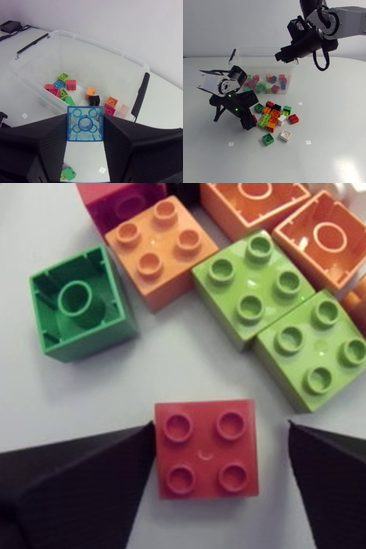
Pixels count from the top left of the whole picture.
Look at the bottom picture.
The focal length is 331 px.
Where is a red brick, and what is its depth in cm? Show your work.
Pixel: (204, 470)
Edges: (156, 452), (256, 447)
Apparent size = sqrt((256 - 156)^2 + (452 - 447)^2) = 100 px
Physical size ≈ 3.1 cm
Depth = focal length * physical size / apparent size = 331 * 3.1 / 100 = 10.3 cm
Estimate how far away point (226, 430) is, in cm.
10.0
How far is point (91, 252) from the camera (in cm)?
10.9
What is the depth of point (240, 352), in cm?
12.4
